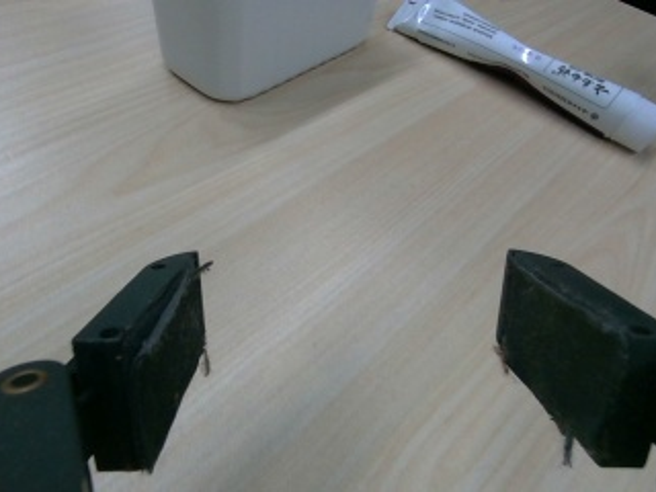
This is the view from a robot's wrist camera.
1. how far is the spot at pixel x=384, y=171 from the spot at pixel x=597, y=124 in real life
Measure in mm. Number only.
151
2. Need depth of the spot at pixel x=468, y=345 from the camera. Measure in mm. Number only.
181
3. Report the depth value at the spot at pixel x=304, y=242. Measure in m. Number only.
0.201
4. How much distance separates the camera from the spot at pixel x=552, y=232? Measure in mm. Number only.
231
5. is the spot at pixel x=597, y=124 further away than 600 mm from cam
No.
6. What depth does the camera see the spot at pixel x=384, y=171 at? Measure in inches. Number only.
9.5
